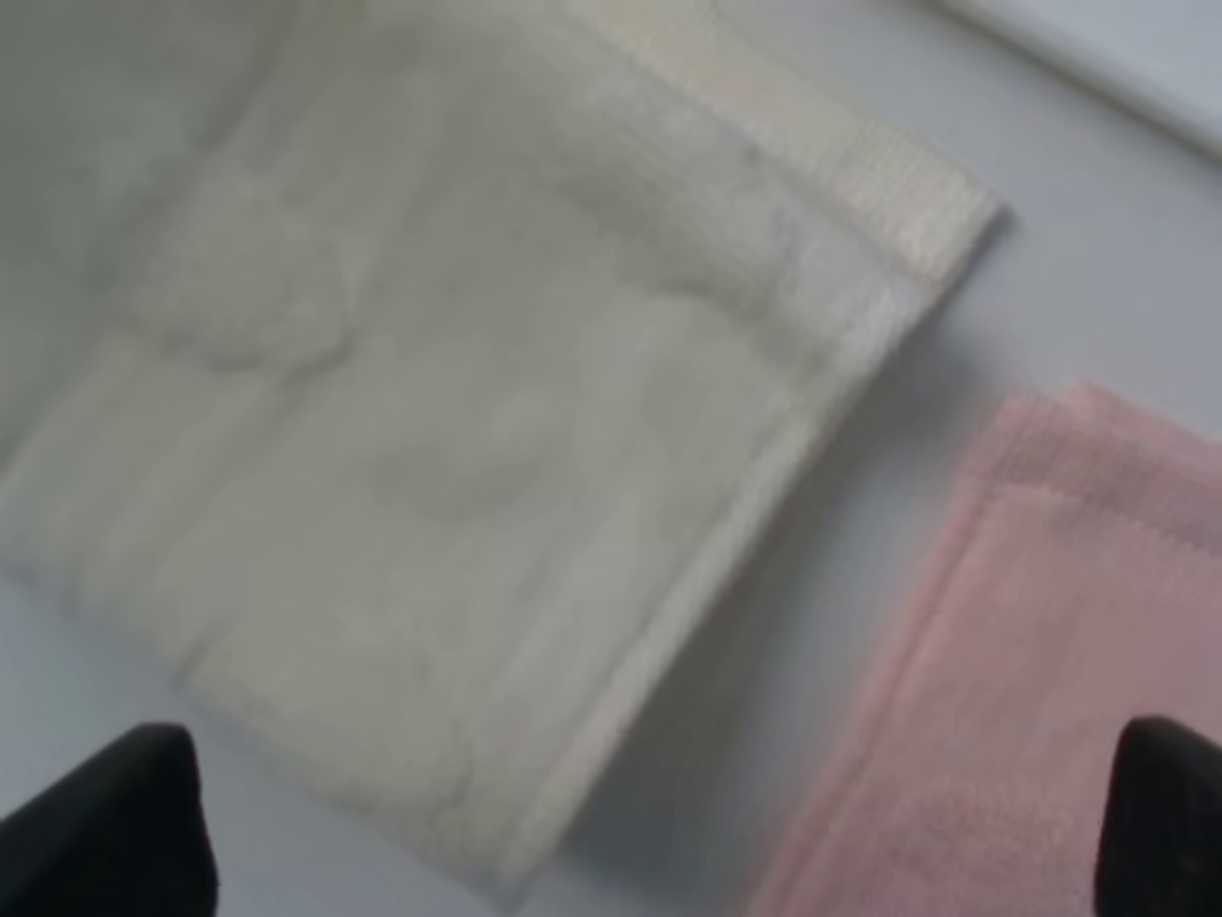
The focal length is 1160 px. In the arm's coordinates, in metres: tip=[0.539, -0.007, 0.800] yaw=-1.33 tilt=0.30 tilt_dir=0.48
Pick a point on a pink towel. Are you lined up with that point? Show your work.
Pink towel: pixel (1062, 619)
Going straight down, the gripper lands at: (647, 611)
Gap right in the image: about 0.064 m
Gap up in the image: about -0.001 m
Image right, in the arm's axes = (cos(yaw), sin(yaw)) = (cos(-1.33), sin(-1.33)) = (0.238, -0.971)
Image up, in the arm's axes = (-sin(yaw), cos(yaw)) = (0.971, 0.238)
Move = gap right * image right + gap up * image up = 0.064 * (0.238, -0.971) + (-0.001) * (0.971, 0.238) = (0.014, -0.062) m
Goal = tip + move = (0.539, -0.007) + (0.014, -0.062) = (0.553, -0.069) m
Length of the move = sqrt(0.014^2 + (-0.062)^2) = 0.064 m
Lined up (within 0.02 m)? 0.064 >= 0.02, so no
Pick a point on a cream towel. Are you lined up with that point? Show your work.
Cream towel: pixel (478, 352)
Going straight down, the gripper lands at: (647, 611)
Gap right in the image: about -0.027 m
Gap up in the image: about 0.040 m
Image right, in the arm's axes = (cos(yaw), sin(yaw)) = (cos(-1.33), sin(-1.33)) = (0.238, -0.971)
Image up, in the arm's axes = (-sin(yaw), cos(yaw)) = (0.971, 0.238)
Move = gap right * image right + gap up * image up = -0.027 * (0.238, -0.971) + 0.040 * (0.971, 0.238) = (0.032, 0.036) m
Goal = tip + move = (0.539, -0.007) + (0.032, 0.036) = (0.571, 0.029) m
Length of the move = sqrt(0.032^2 + 0.036^2) = 0.048 m
Lined up (within 0.02 m)? 0.048 >= 0.02, so no
